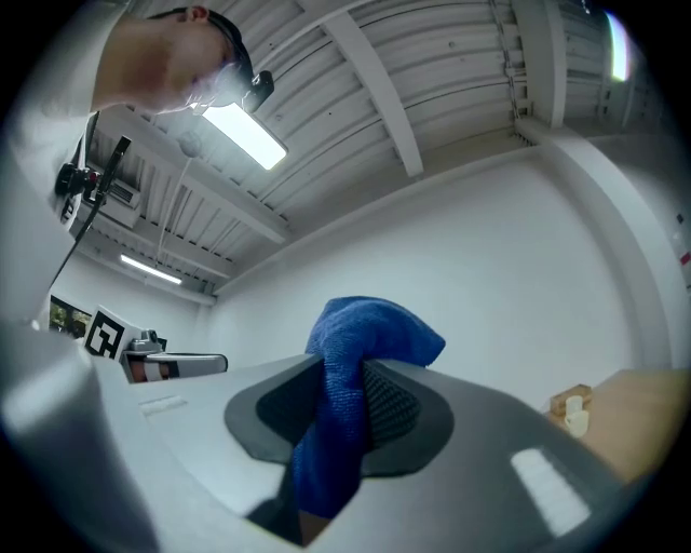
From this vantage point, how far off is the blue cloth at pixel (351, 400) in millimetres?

69 mm.

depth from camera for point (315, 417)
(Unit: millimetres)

69 mm.

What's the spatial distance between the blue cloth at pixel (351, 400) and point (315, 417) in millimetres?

24 mm.

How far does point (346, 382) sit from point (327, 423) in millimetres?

25 mm.

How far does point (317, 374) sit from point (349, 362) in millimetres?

17 mm.

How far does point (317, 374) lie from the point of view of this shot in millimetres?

74 mm.

